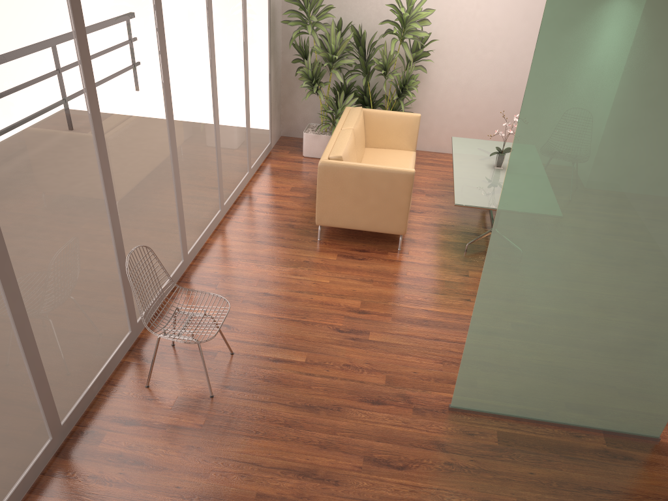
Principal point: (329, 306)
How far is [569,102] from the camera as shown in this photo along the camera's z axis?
2622 mm

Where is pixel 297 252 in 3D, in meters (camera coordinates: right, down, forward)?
(-0.30, -0.50, 5.37)

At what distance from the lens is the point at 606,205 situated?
2.86 meters

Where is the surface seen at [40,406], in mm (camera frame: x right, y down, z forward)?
(-1567, 539, 3114)

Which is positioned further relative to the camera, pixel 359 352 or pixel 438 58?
pixel 438 58

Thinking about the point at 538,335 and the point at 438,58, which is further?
the point at 438,58

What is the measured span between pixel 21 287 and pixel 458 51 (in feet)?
19.9

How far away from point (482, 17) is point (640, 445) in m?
5.35

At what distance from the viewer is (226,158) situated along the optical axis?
18.8 feet

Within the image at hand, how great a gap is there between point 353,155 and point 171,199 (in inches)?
76.7

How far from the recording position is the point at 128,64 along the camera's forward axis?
11.7 ft

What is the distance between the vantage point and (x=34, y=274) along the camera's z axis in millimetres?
2915

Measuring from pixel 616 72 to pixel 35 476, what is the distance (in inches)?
139

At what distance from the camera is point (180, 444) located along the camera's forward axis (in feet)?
11.3

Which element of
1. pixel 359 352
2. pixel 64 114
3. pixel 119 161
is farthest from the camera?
pixel 359 352

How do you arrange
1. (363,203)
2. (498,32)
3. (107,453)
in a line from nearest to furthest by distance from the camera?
(107,453)
(363,203)
(498,32)

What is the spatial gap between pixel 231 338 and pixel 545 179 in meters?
2.46

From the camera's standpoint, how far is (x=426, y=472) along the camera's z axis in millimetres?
3355

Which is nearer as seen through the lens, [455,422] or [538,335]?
[538,335]

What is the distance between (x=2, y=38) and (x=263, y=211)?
3.66m

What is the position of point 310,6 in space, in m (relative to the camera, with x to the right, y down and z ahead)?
(-0.22, -3.36, 6.44)

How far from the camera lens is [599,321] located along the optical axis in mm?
3240

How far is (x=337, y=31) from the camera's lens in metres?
6.88
